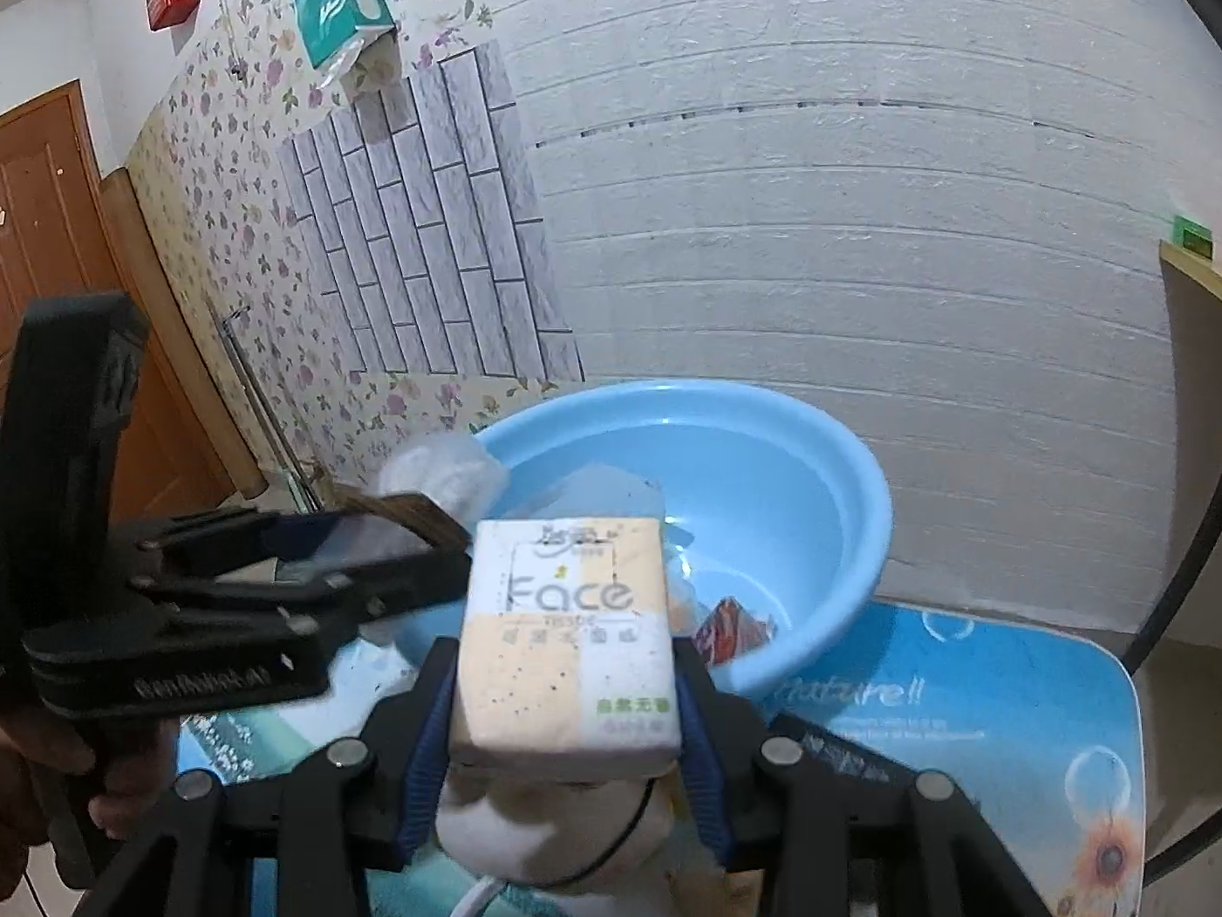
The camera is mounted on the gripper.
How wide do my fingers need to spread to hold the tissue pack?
About 4.5 centimetres
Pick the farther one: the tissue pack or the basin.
The basin
